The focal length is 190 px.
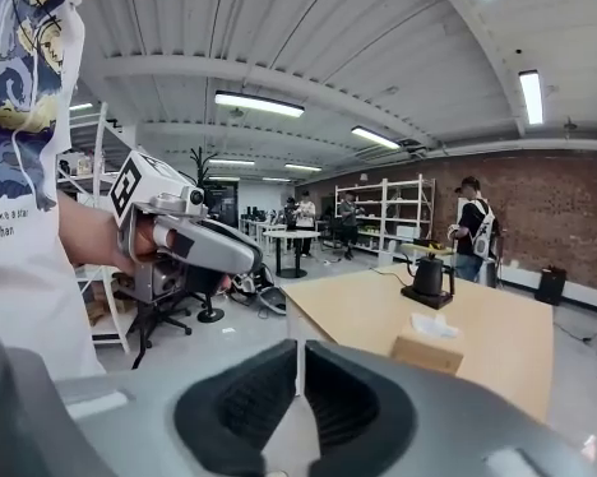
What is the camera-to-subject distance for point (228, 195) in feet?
19.834

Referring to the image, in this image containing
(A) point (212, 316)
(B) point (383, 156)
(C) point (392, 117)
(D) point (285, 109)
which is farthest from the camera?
(B) point (383, 156)

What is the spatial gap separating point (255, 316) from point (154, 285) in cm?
198.5

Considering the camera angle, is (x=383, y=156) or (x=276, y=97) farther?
(x=383, y=156)

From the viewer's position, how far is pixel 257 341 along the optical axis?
5.142ft

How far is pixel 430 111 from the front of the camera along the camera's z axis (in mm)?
2476

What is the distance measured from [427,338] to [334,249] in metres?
5.363

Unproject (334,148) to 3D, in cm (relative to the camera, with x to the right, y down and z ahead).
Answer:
(93.3, -233.3, 469.4)

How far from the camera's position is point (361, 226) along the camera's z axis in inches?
216.36

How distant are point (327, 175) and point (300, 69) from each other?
14.196 feet

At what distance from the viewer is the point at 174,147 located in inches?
172.25

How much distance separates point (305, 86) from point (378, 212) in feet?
12.401

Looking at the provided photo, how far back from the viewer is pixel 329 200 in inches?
244.77

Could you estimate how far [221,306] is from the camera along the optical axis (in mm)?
2127

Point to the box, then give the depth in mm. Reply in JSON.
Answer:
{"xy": [426, 353], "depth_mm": 352}

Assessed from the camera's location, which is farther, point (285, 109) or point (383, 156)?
point (383, 156)

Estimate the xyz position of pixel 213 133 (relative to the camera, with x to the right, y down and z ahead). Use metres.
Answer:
(-1.796, -2.242, 3.632)

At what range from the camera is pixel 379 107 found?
106.21 inches
